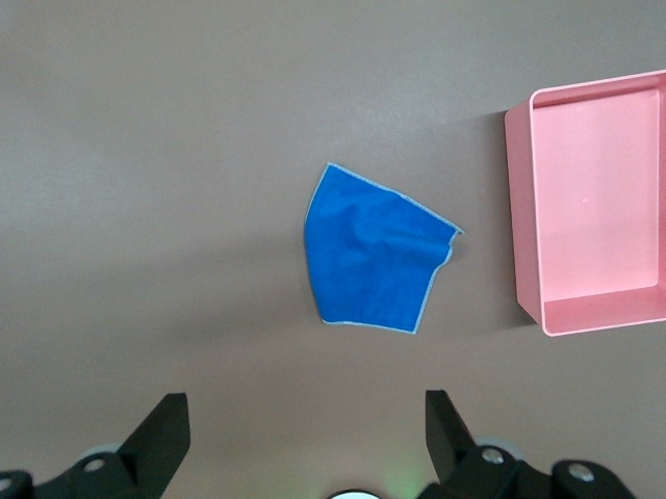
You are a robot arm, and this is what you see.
Versus the pink bin seen at column 586, row 142, is the limp blue cloth seen at column 378, row 248 further right or further left in the image?
Options: left | right
=> left
The pink bin seen at column 586, row 142 is the goal: which vertical direction on screen gets the limp blue cloth seen at column 378, row 248 there?
Options: down | up
=> up
Hey, can you tell me if the limp blue cloth seen at column 378, row 248 is narrower than 10 centimetres?
Options: No | Yes
=> No
